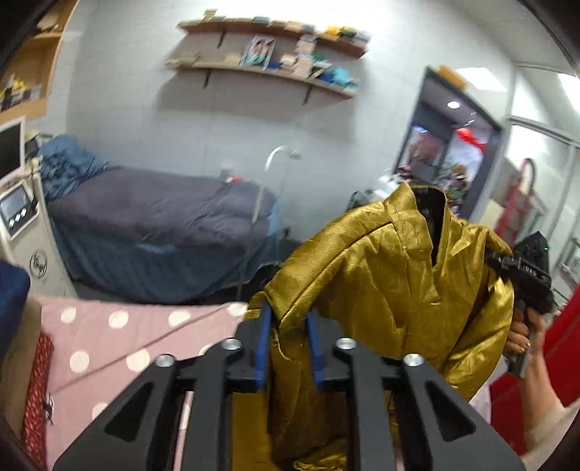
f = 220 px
pixel <134, 349> z-depth	0.438 m
real distance pixel <160, 224> to pixel <183, 378>	1.040 m
measured depth of pixel <160, 224>	0.920 m
